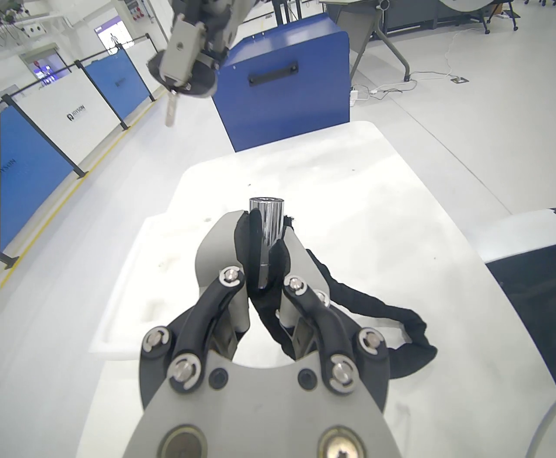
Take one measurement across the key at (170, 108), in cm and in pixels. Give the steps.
Actual size ~ 3.1 cm
Edge pixels: (169, 126), (173, 89)
Apparent size = sqrt((173 - 169)**2 + (126 - 89)**2) = 37 px
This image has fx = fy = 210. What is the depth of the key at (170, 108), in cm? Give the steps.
Distance = focal length * actual size / apparent size = 210 * 3.1 / 37 = 17.6 cm
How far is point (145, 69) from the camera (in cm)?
435.5
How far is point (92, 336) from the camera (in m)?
1.109
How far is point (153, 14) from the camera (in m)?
4.030
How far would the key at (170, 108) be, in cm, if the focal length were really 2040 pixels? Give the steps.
Distance = focal length * actual size / apparent size = 2040 * 3.1 / 37 = 170.9 cm
